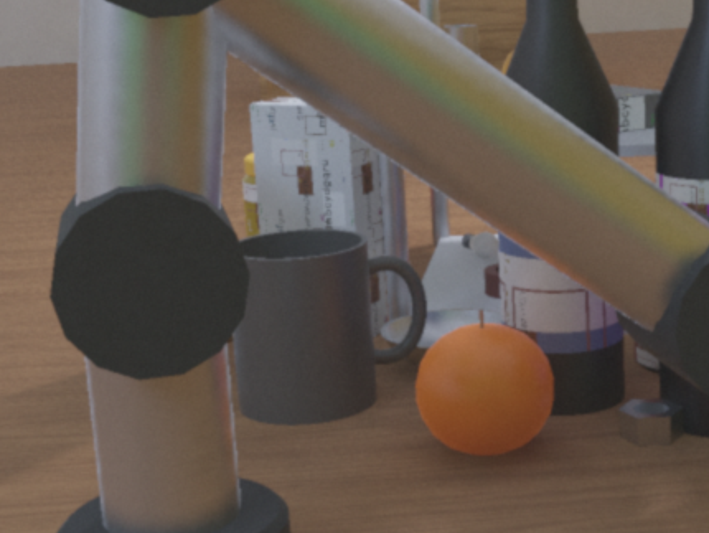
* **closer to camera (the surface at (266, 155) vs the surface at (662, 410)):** the surface at (662, 410)
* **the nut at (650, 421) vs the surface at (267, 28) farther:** the nut at (650, 421)
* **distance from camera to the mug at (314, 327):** 0.844 meters
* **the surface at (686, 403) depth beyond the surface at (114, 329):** 0.212 meters
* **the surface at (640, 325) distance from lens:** 0.697 meters
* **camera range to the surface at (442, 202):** 1.317 meters
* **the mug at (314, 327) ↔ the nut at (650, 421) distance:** 0.210 meters
